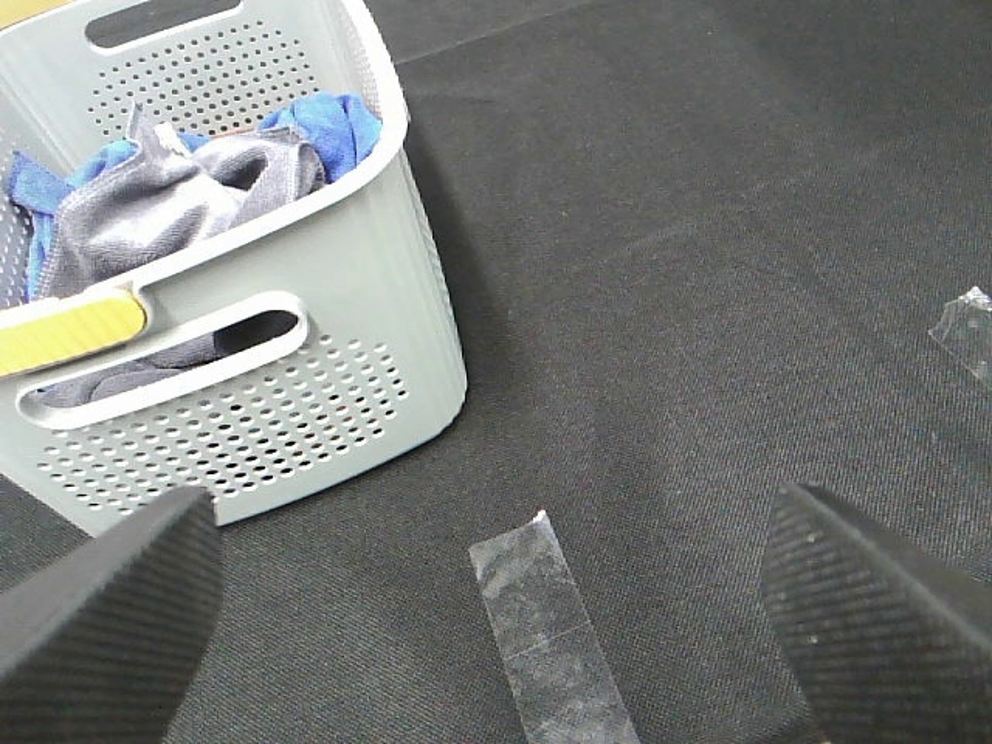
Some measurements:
To be in line with the grey-lavender towel at (163, 202), the fingertips should slide 7 in left.
From the end effector fingertips to the yellow strip at (70, 334) it is 9 in.
To grasp the perforated grey basket at (310, 372), the jaws have to slide left.
